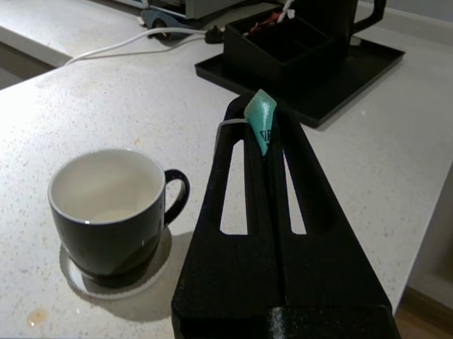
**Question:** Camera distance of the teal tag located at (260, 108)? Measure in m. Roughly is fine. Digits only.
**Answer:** 0.11

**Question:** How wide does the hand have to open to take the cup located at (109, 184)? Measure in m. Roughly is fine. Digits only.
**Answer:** 0.10

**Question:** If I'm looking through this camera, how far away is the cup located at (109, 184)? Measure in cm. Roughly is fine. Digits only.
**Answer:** 36

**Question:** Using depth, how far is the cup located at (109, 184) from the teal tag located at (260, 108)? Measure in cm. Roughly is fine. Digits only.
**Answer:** 28

